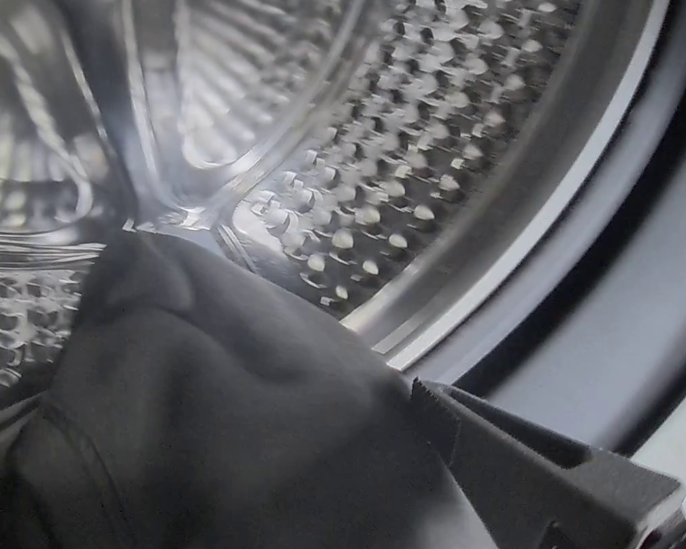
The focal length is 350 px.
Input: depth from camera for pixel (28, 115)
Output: 14.9 centimetres.
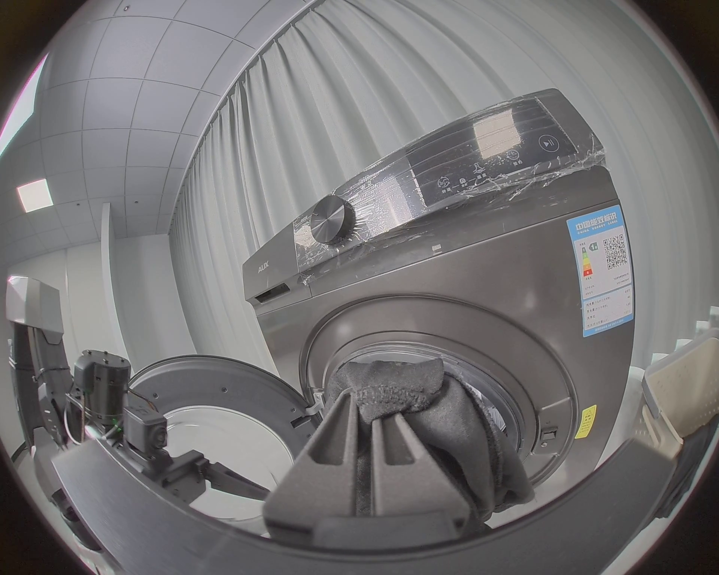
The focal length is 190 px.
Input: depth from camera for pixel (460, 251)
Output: 16.7 centimetres.
